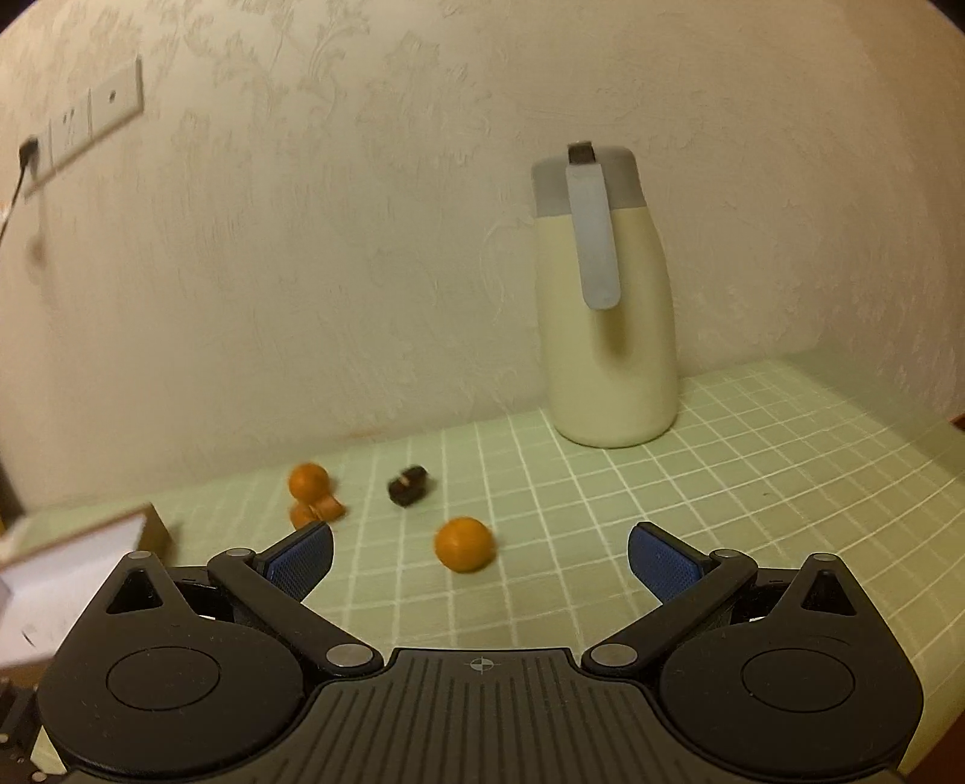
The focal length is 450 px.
If someone assumed the jug located at (604, 306) was exactly as large as the round orange fruit located at (464, 543), would they overestimate or underestimate the size of the jug located at (604, 306)? Format: JSON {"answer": "underestimate"}
In top-left-origin pixel coordinates, is the y of the round orange fruit located at (464, 543) minus the y of the jug located at (604, 306) negative or positive? Format: JSON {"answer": "positive"}
If the picture were mirrored top-to-bottom, would the jug located at (604, 306) then sit nearer the bottom edge than the round orange fruit located at (464, 543)? Format: JSON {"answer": "yes"}
